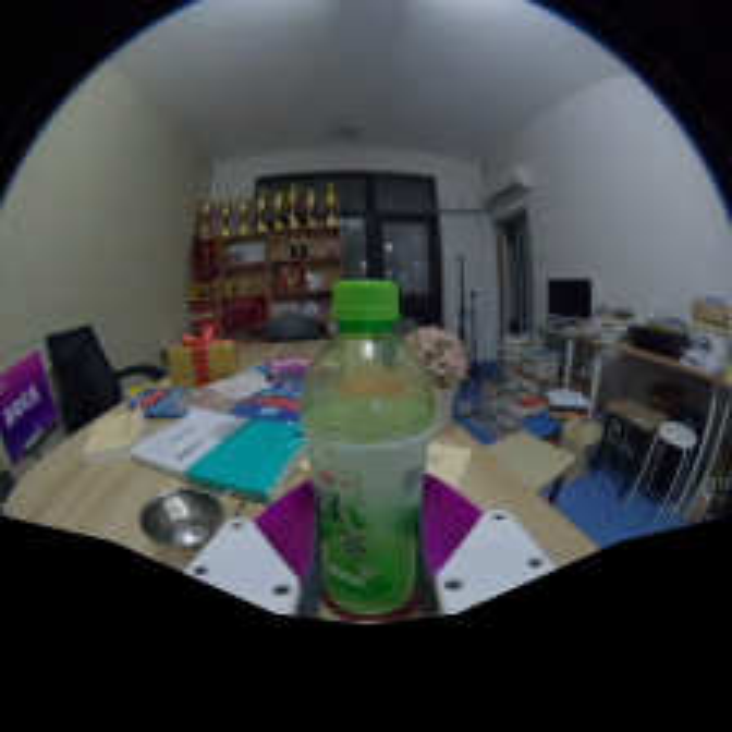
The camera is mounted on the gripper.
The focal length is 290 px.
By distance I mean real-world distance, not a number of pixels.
Pixel <446, 233> is how far from pixel <302, 217>?

about 1.89 m

please estimate depth for pixel <446, 253>

about 3.49 m

Is pixel <524, 207> nearer the camera than pixel <377, 194>, or is it the reverse?

pixel <524, 207>

Is pixel <302, 217> less than 7 m out from the lens?

yes

Depth of pixel <488, 249> from the viewer?

about 3.55 m

